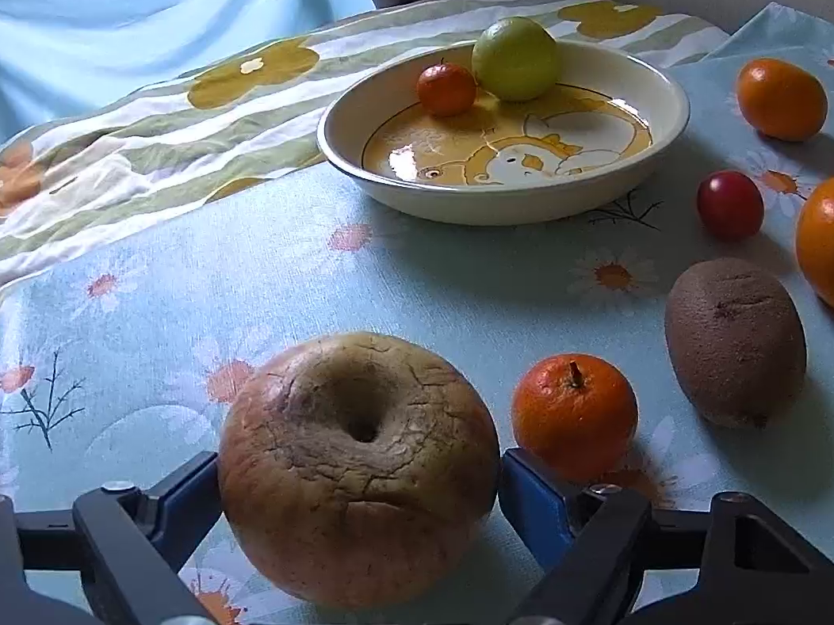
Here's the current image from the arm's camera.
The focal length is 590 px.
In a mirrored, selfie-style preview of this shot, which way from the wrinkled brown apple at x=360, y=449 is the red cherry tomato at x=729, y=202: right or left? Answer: left
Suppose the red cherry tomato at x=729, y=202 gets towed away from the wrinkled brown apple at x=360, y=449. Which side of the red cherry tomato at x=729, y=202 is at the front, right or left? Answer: right
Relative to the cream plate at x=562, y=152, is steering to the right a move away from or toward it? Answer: toward
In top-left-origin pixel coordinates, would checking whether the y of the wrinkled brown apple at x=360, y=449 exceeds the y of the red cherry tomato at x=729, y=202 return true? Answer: yes
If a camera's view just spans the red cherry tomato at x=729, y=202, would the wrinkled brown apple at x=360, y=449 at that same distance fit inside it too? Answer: no
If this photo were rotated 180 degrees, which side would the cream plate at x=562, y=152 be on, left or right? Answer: left
